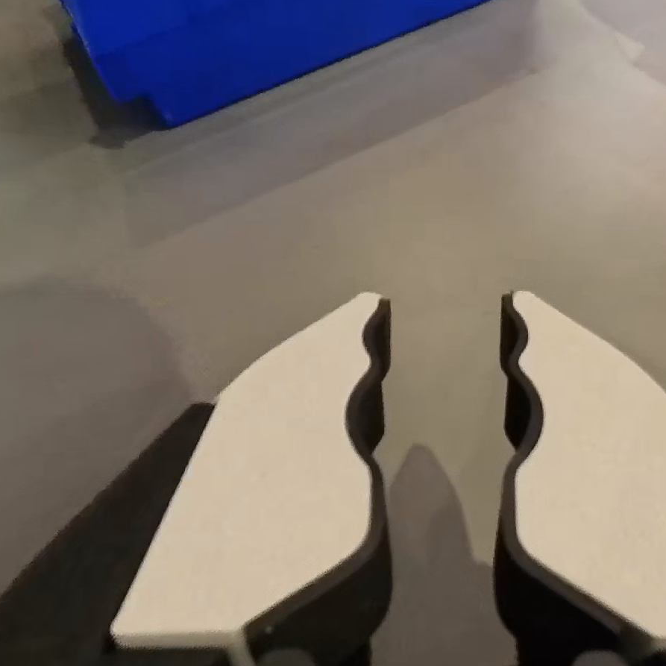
- Who's closer to the camera, the surface at [271, 129] or the grey table at pixel [42, 326]?
= grey table at pixel [42, 326]
- Okay, the surface at [563, 394] versus the surface at [215, 45]: which one's closer to the camera?
= surface at [563, 394]
- Checking: how far is the blue bin at pixel [236, 54] from my camera right now in mm?
= 355
- Depth reading at the surface at [297, 523] in mm?
= 76
- How far away from the viewer does the surface at [280, 151] sit in mm?
= 336
- distance from camera to the surface at [45, 637] in mm?
= 68
- The surface at [516, 123] — depth in mm?
= 304
